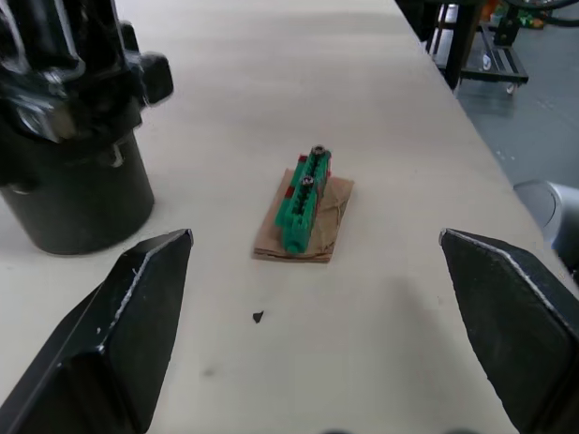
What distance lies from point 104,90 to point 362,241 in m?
0.093

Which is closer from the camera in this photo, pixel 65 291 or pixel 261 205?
pixel 65 291

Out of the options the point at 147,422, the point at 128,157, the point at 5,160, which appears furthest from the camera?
the point at 128,157

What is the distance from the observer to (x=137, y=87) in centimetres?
10.2

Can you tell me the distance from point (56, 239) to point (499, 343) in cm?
13.3

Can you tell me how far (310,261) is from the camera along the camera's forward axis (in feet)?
0.408

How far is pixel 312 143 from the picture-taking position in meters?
0.180

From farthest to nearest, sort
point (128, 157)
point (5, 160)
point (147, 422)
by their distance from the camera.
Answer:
1. point (128, 157)
2. point (5, 160)
3. point (147, 422)

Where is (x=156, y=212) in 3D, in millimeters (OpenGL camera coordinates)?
(-52, 2, -143)

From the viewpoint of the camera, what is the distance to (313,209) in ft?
0.422

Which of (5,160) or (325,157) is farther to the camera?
(325,157)

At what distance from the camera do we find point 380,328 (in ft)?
0.344

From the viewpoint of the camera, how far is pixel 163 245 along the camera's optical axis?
0.280 ft

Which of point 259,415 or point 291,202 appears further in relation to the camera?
point 291,202

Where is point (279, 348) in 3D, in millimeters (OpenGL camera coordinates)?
(-3, -36, -100)

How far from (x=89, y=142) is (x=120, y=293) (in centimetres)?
5.8

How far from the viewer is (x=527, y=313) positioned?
0.066 metres

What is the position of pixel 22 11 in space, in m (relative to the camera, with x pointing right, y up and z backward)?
(-0.059, 0.045, -0.080)

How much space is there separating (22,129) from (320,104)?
152 millimetres

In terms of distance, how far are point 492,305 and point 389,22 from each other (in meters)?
0.335

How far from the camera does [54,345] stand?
0.198 feet

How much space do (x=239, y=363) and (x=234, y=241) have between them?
4.6 centimetres

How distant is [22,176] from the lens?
0.333 ft
